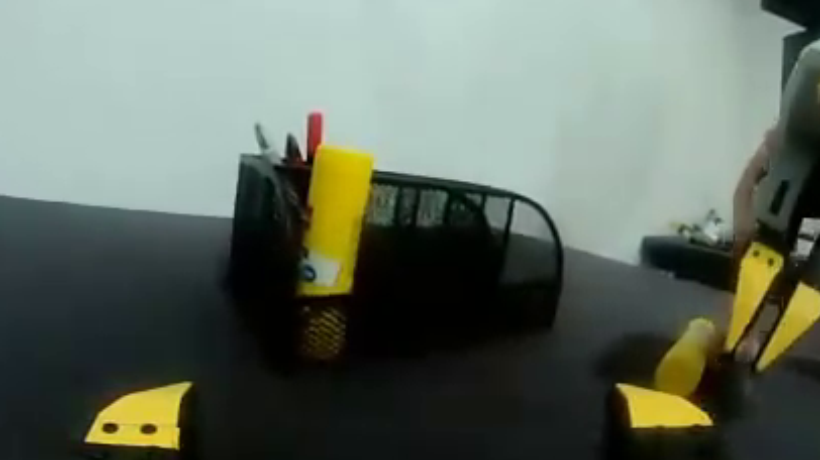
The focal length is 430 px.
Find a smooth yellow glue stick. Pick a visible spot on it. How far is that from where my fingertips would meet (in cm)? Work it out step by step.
Where the fingertips would meet: pixel (395, 370), depth ≈ 12.4 cm
Smooth yellow glue stick: pixel (332, 218), depth ≈ 20.7 cm
Forward = object depth - fingertip depth = 20.7 - 12.4 = 8.3 cm
Right of the fingertips ≈ -3.2 cm
Down from the fingertips ≈ -4.4 cm
Straight-line distance = √(forward² + right² + down²) = √(8.3² + (-3.2)² + (-4.4)²) = 9.9 cm
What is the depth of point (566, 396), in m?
0.21
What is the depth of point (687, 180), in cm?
129.2
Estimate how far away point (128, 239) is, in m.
0.37
